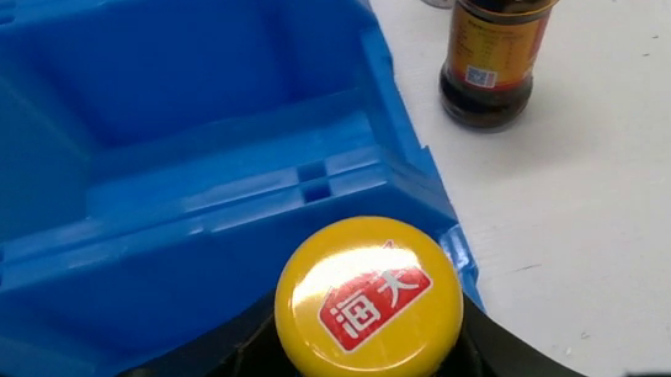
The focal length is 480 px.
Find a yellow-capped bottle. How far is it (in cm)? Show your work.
Pixel: (367, 308)
Edges: (291, 359), (460, 318)
Size in pixels = √((460 - 291)² + (359 - 318)²) = 174 px
Physical size ≈ 3.6 cm
Distance from the camera = focal length · physical size / size in pixels = 480 · 3.6 / 174 = 9.9 cm
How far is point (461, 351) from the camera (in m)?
0.101
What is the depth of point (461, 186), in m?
0.328
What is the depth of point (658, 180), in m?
0.327
